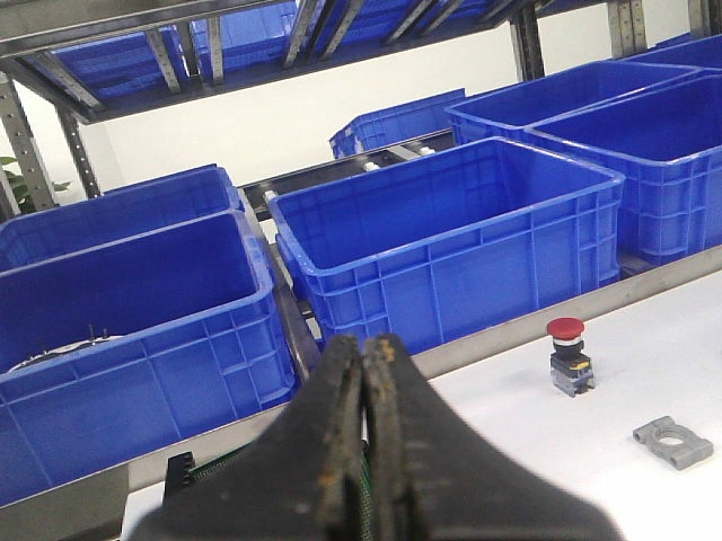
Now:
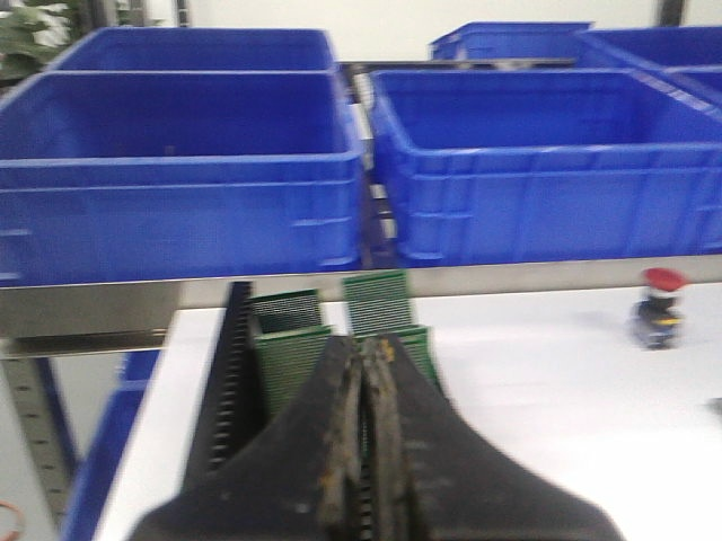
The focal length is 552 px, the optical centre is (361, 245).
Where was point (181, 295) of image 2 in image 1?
[126, 479]
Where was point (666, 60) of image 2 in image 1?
[529, 114]
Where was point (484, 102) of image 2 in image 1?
[378, 197]
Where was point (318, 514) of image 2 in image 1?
on the gripper
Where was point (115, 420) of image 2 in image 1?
out of view
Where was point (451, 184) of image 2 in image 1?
[362, 292]
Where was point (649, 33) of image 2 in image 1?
[509, 92]
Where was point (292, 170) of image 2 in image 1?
[209, 325]
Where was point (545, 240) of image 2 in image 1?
[462, 315]
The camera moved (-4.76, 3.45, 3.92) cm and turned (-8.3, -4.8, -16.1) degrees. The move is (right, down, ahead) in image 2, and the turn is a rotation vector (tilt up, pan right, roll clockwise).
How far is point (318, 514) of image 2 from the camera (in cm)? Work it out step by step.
Match in image 1: it moves with the camera, so can't triangulate
Depth by eye: about 5.8 cm
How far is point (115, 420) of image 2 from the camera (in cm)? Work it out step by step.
Match in image 1: out of view, so can't triangulate
Depth by eye: about 98.4 cm
